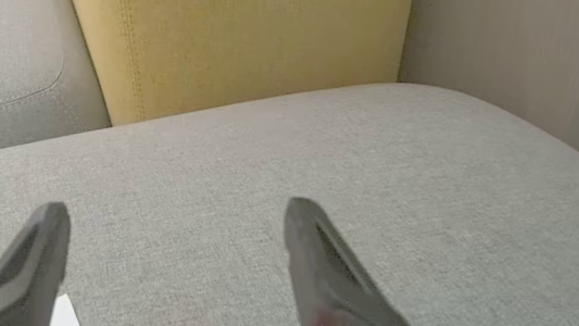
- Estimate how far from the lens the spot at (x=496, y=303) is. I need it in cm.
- About 25.9cm
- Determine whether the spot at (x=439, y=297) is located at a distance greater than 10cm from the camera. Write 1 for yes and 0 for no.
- 1
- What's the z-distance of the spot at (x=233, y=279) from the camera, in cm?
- About 25.2cm
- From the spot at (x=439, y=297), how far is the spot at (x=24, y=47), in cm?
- About 50.5cm
